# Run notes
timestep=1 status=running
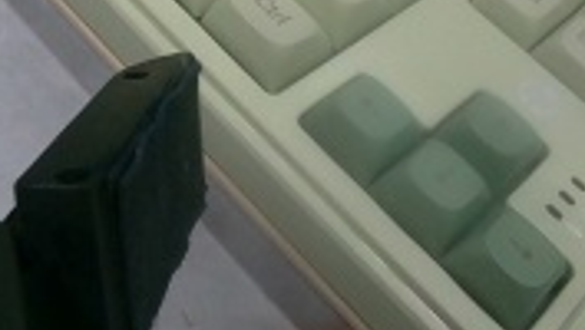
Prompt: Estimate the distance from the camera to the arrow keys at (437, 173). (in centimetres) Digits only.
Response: 13.3

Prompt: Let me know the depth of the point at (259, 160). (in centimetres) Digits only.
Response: 13.9

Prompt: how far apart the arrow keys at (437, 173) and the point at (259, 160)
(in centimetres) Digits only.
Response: 3.4

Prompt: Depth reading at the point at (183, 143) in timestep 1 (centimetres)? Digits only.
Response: 9.4

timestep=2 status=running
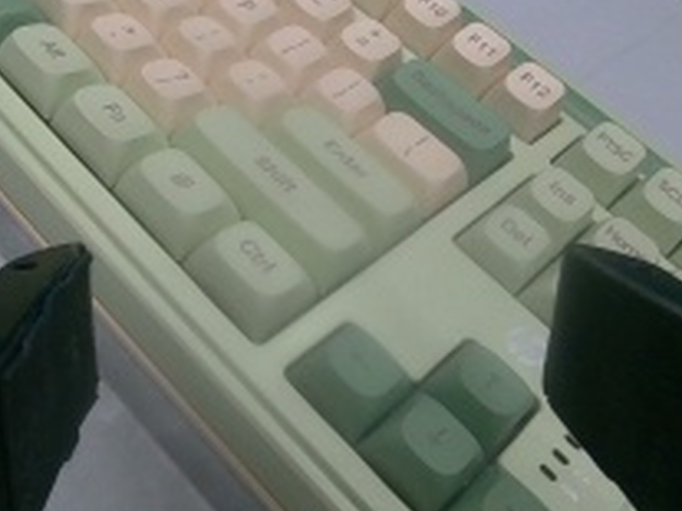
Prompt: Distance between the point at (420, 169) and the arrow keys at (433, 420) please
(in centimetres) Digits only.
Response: 6.5

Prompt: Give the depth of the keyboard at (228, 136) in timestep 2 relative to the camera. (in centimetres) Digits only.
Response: 15.9

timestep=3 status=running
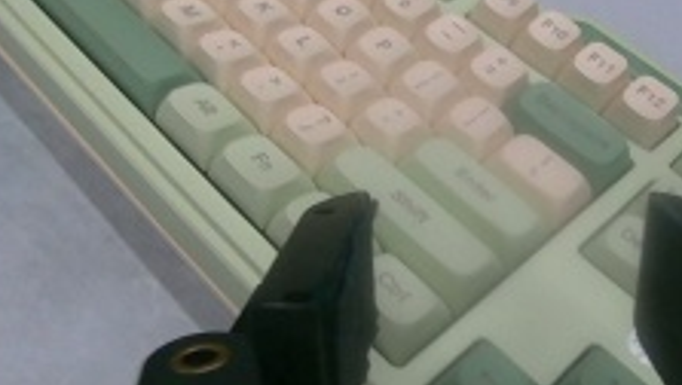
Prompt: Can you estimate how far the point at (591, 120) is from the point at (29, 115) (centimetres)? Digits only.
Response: 16.3

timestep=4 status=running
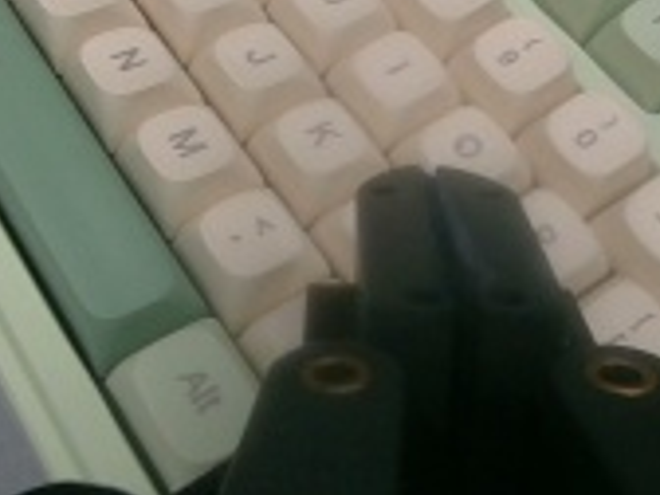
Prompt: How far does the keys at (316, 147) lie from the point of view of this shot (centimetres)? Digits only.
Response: 13.4

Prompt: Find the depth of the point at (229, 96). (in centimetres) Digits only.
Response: 14.0

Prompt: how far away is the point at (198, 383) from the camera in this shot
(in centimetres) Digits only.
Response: 11.5

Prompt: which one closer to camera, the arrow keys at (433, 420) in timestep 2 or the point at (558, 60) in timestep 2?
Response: arrow keys at (433, 420) in timestep 2

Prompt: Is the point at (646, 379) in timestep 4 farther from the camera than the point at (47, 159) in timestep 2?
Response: No.

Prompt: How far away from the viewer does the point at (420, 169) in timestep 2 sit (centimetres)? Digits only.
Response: 17.3

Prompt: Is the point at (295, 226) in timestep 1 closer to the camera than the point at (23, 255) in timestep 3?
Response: Yes.

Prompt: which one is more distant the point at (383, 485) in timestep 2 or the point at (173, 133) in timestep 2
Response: point at (173, 133) in timestep 2

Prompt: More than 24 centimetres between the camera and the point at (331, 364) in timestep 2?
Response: No.

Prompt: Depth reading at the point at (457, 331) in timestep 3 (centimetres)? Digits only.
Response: 14.7

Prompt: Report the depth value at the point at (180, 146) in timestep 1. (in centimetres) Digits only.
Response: 9.3

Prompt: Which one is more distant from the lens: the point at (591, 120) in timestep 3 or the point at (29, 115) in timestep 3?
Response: point at (29, 115) in timestep 3

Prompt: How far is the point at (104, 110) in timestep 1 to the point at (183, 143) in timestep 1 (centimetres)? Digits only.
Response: 1.2

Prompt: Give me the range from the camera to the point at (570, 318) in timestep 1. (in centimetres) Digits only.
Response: 13.2

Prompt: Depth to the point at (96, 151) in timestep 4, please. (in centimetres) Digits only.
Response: 13.2

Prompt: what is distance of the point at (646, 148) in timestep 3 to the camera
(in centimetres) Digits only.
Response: 18.6

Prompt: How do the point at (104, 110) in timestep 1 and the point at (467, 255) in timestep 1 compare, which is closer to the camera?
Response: point at (104, 110) in timestep 1

